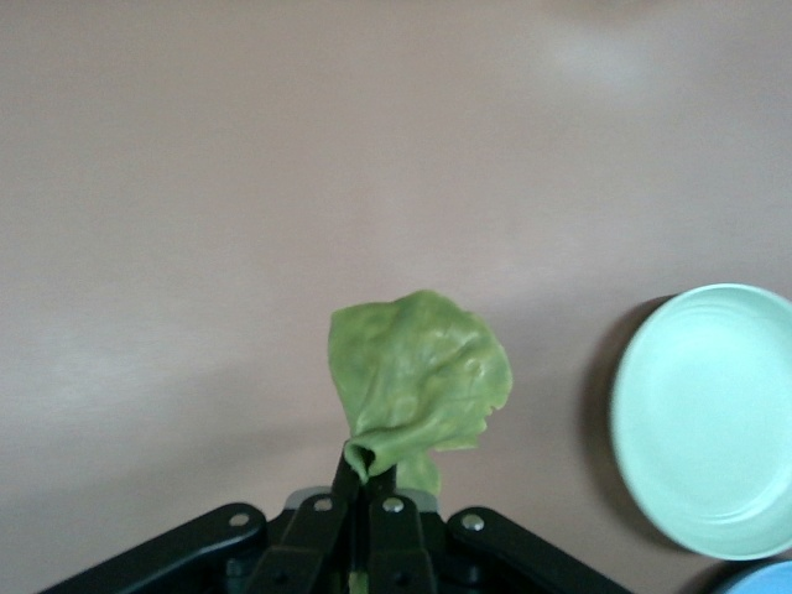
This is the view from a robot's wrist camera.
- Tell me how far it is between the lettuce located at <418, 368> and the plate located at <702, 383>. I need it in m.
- Roughly 0.317 metres.
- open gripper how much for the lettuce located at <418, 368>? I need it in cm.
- Approximately 5.0 centimetres.
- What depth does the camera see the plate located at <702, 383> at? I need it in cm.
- The plate located at <702, 383> sits about 35.9 centimetres away.
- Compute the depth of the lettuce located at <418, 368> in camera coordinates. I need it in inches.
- 5.4 inches or so.
